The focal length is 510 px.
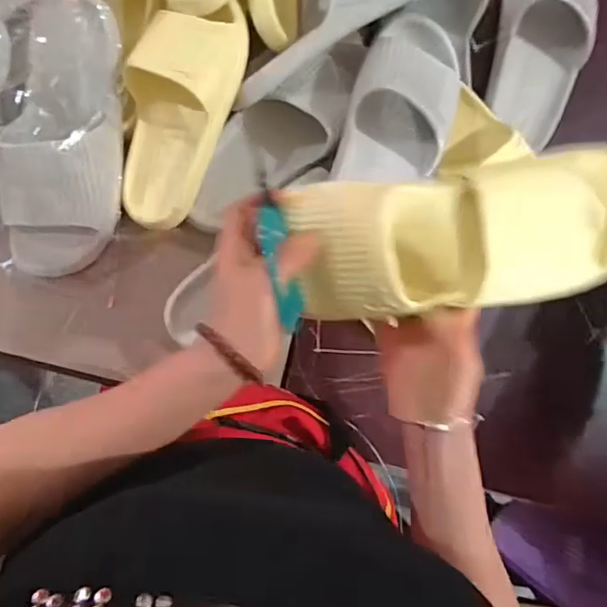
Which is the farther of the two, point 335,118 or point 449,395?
point 335,118

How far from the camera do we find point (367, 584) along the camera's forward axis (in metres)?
0.274

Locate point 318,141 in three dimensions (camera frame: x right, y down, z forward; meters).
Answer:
(0.015, -0.185, 0.567)

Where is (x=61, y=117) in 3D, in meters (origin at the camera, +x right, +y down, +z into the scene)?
(-0.237, -0.183, 0.467)

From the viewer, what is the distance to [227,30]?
1.581 feet

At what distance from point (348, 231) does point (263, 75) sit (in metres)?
0.246

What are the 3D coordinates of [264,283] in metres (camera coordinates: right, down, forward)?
(-0.026, -0.014, 0.323)

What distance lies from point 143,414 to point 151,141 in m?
0.319

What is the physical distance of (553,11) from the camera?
628 mm

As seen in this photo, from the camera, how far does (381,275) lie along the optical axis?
34.9 cm

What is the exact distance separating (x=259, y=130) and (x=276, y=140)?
0.86 inches

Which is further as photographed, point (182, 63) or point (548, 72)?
point (548, 72)

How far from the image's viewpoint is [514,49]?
0.597 meters

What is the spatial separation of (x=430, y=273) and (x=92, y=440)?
0.869 feet

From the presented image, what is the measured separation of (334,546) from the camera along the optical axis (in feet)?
0.940

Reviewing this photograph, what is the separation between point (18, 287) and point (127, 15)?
303 mm

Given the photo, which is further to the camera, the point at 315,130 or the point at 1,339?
the point at 315,130

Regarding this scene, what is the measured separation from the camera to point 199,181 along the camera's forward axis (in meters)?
0.510

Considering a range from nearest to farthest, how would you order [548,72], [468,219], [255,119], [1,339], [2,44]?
[468,219] < [2,44] < [1,339] < [255,119] < [548,72]

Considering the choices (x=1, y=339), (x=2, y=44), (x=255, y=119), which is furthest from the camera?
(x=255, y=119)

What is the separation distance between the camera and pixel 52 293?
517 millimetres

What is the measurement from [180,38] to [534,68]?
413 millimetres

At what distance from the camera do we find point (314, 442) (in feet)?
1.346
